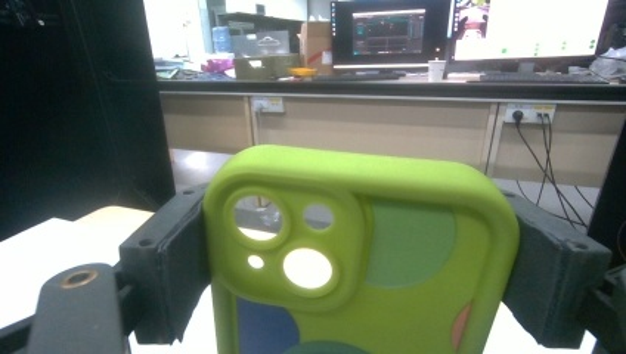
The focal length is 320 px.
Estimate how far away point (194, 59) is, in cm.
216.3
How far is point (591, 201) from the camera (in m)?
1.337
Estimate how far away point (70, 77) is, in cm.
129.5
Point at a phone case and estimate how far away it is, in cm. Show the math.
Position in the image: (362, 242)
Endpoints: (208, 249), (516, 249)
Size in the image = 516 - 208 = 308 px
Actual size ≈ 7.7 cm
Distance = focal length * actual size / size in the image = 320 * 7.7 / 308 = 8.0 cm
